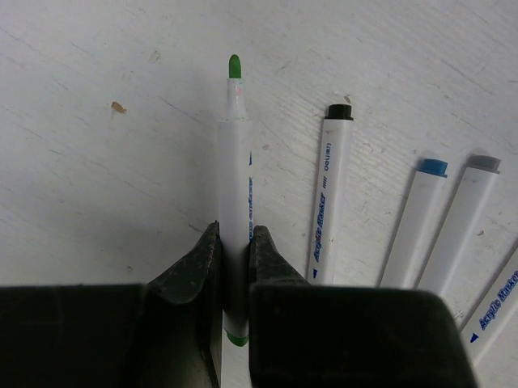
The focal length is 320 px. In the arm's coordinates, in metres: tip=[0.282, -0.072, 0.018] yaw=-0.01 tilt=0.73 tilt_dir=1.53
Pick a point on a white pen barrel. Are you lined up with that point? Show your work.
White pen barrel: at (473, 191)
Going straight down, the gripper lands at: (241, 228)
Error right in the image ≈ 0.106 m
Error up in the image ≈ 0.020 m
Image right, in the arm's axes = (cos(yaw), sin(yaw)) = (cos(-0.01), sin(-0.01)) = (1.000, -0.010)
Image up, in the arm's axes = (-sin(yaw), cos(yaw)) = (0.010, 1.000)
Move = error right × image right + error up × image up = 0.106 × (1.000, -0.010) + 0.020 × (0.010, 1.000) = (0.106, 0.019) m
Target = tip + move = (0.282, -0.072) + (0.106, 0.019) = (0.388, -0.053) m
Length of the move = √(0.106² + 0.019²) = 0.108 m
Lined up (within 0.02 m)? 0.108 ≥ 0.02, so no
